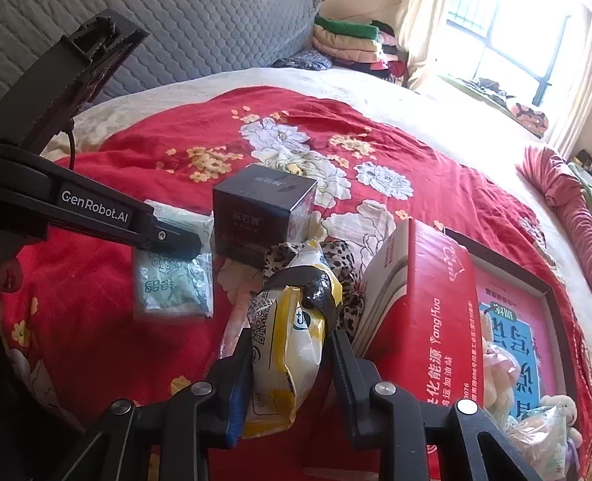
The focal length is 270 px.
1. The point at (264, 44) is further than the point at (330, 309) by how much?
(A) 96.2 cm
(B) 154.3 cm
(A)
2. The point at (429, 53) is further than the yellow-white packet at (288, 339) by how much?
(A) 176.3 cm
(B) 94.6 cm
(A)
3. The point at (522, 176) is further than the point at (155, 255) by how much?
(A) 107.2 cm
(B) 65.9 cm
(B)
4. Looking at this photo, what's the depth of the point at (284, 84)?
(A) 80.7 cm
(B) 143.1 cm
(A)
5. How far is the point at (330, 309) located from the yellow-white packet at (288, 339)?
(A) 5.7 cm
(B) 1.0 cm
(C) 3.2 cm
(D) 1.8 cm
(C)
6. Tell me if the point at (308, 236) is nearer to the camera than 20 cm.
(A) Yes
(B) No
(B)
